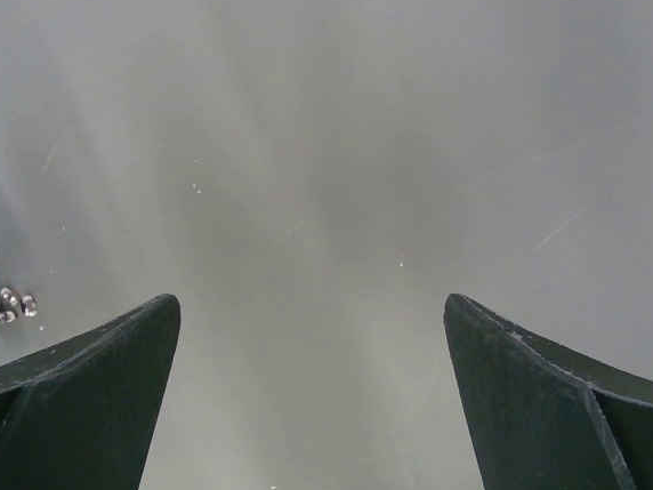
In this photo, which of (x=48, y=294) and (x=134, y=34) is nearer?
(x=134, y=34)

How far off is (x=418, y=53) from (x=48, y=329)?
1.036 feet

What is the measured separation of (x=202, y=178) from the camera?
27.8 cm

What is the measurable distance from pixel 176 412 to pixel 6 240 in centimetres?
17.9

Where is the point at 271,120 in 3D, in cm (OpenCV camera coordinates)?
(-3.3, -7.3, 26.2)

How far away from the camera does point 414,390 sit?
26.3 centimetres

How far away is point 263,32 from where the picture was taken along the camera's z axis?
0.841 feet

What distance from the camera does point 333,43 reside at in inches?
9.74

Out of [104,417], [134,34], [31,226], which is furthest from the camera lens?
[31,226]

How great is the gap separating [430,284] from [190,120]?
0.176 metres

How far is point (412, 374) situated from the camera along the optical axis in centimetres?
26.2

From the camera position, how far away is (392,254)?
25.5 centimetres

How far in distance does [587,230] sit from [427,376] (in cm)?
11.7

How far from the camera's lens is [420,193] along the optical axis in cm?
24.7

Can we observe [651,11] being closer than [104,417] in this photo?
No

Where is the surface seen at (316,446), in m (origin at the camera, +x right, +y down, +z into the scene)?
(-0.006, 0.128, 0.284)

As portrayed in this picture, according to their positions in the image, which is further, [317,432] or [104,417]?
[317,432]

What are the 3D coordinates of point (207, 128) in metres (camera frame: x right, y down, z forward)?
(-0.073, -0.072, 0.273)

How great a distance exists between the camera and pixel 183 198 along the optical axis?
0.931 ft

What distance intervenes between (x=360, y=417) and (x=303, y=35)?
227 mm

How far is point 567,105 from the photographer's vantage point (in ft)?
0.731

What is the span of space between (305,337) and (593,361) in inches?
7.88

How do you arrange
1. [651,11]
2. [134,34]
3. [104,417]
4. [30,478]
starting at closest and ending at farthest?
1. [30,478]
2. [104,417]
3. [651,11]
4. [134,34]
